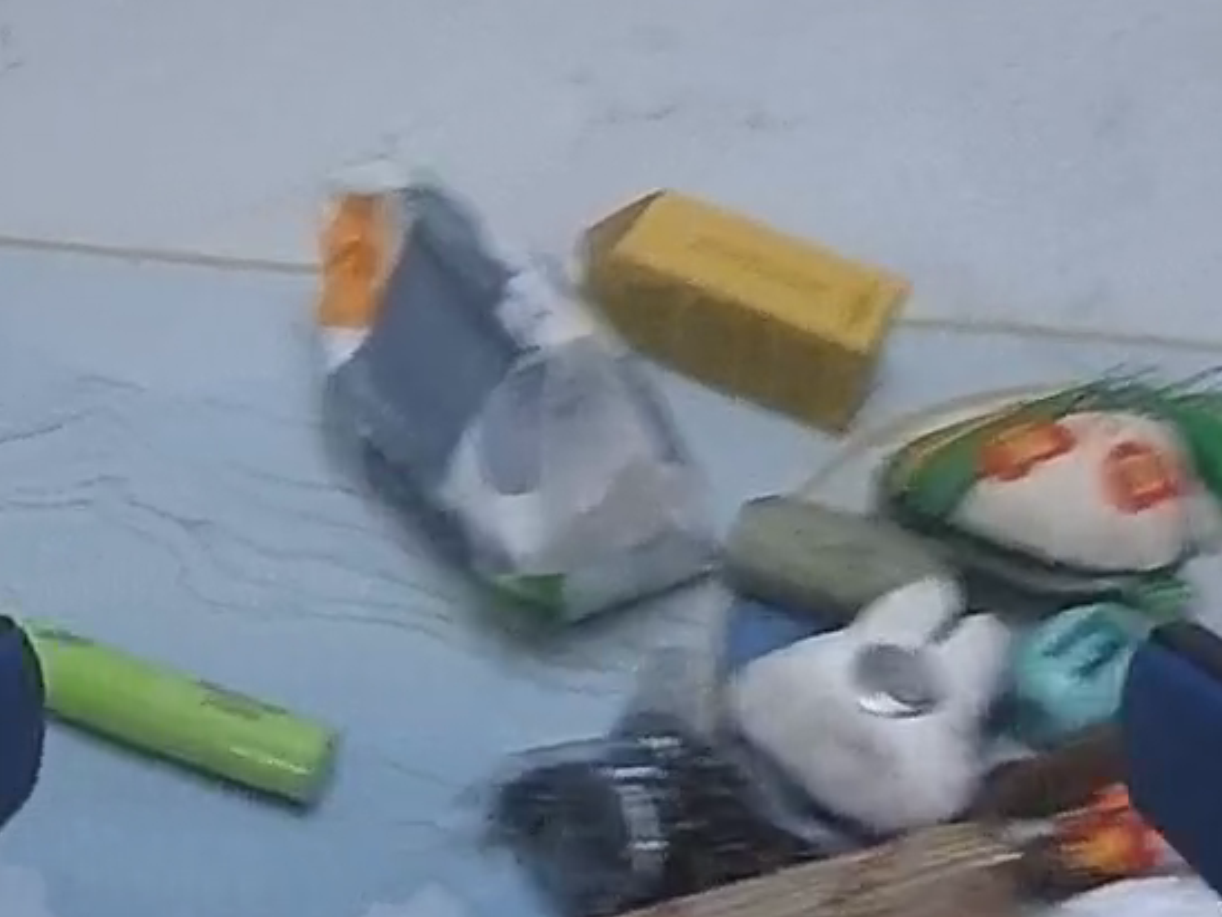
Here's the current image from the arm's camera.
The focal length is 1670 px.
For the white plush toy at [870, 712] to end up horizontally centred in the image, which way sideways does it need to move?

left

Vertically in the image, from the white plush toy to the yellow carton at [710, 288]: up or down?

up

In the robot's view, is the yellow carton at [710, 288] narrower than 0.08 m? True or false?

true

